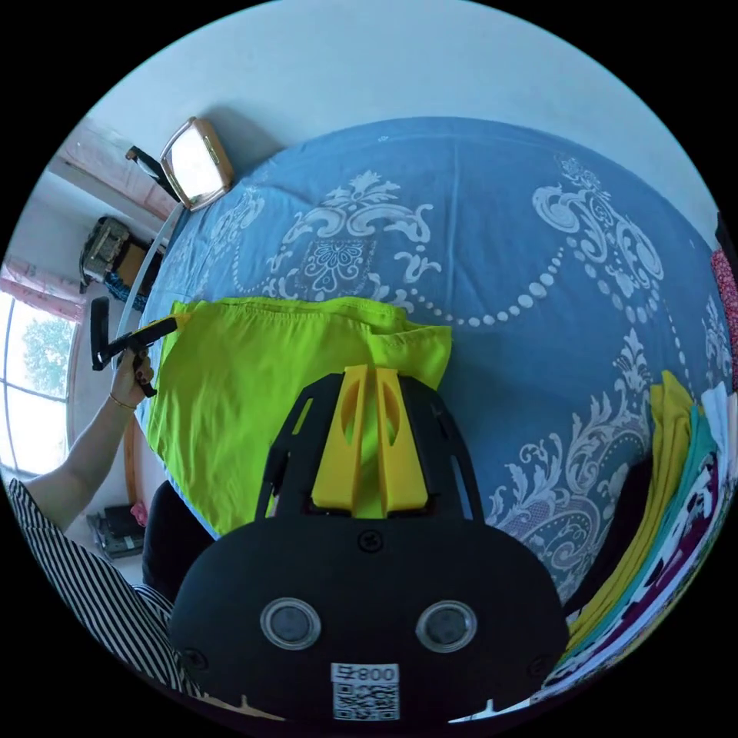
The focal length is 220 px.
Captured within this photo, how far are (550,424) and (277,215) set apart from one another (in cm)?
55.4

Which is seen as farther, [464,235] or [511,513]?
[464,235]

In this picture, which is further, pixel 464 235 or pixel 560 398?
pixel 464 235

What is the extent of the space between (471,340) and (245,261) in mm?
433

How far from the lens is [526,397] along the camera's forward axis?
172mm

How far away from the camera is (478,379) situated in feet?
0.627

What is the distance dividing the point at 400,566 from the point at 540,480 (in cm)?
19.8

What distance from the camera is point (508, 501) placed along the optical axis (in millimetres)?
160

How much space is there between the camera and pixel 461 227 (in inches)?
8.60

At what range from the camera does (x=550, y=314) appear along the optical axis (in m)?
0.172

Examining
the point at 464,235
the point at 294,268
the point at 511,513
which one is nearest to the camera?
the point at 511,513

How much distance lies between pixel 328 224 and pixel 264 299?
0.157 meters

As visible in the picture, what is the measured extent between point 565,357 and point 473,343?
9.9 cm

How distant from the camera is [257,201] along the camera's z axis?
1.294ft

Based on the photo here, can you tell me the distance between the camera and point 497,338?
0.624 ft

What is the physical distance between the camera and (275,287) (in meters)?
0.307

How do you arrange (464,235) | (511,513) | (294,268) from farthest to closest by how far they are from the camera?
(294,268) → (464,235) → (511,513)

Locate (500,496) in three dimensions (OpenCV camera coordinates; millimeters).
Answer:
(121, 115, 164)

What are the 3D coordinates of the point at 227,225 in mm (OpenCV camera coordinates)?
(-400, -411, 429)

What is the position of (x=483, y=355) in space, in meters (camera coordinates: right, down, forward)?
(0.108, -0.019, 0.193)

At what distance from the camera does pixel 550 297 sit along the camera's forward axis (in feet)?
0.570

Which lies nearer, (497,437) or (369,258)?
(497,437)

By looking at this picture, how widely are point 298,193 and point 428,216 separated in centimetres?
29.7
